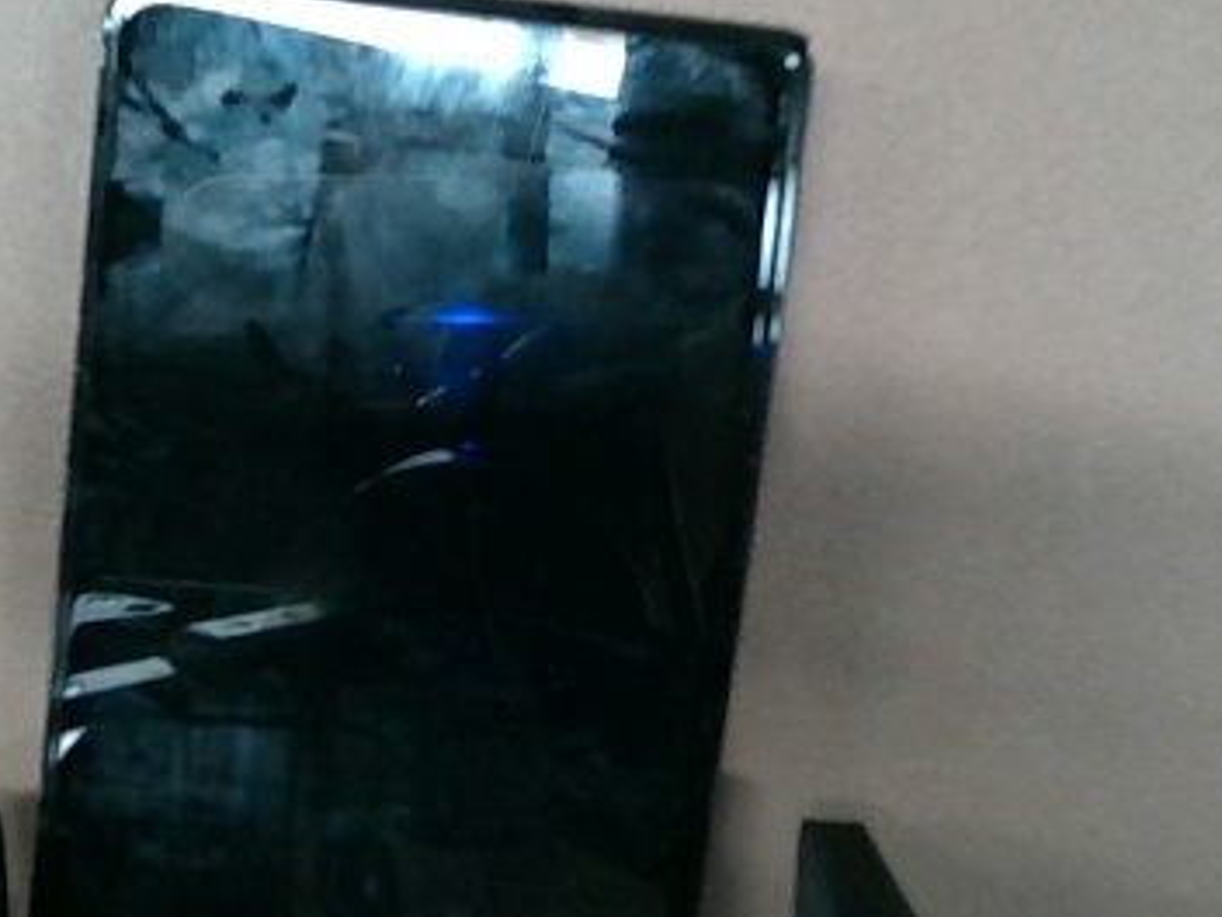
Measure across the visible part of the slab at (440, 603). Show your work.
Physical size: about 7.3 cm
Edge pixels: (60, 573), (738, 628)
Apparent size = sqrt((738 - 60)^2 + (628 - 573)^2) = 680 px
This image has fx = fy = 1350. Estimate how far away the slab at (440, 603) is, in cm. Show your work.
Distance from the camera = focal length * physical size / apparent size = 1350 * 7.3 / 680 = 14.5 cm
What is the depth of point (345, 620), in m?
0.14
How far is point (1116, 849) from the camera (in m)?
0.16
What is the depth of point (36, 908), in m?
0.15
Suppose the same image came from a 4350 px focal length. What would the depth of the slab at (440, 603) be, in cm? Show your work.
Distance from the camera = focal length * physical size / apparent size = 4350 * 7.3 / 680 = 46.7 cm
